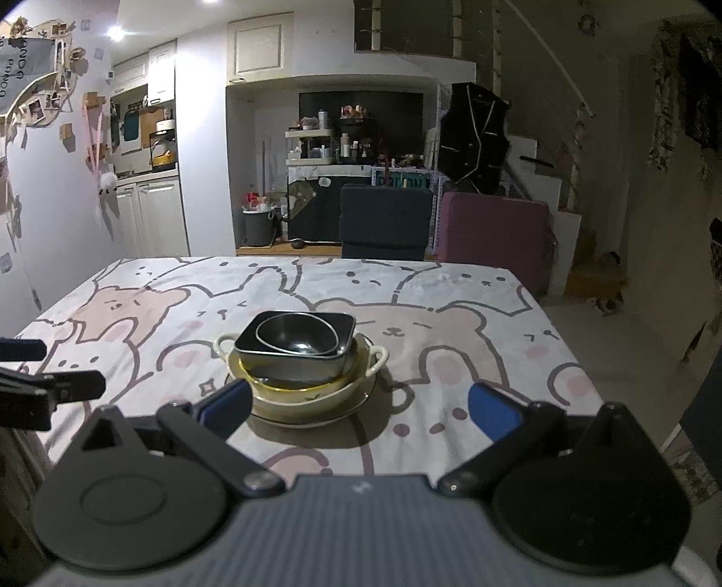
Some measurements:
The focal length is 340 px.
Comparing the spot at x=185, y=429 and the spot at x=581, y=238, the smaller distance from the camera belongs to the spot at x=185, y=429.
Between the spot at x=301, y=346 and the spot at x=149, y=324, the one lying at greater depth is the spot at x=149, y=324.
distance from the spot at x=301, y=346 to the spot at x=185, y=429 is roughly 34.7 cm
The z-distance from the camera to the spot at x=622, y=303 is 233.3 cm.
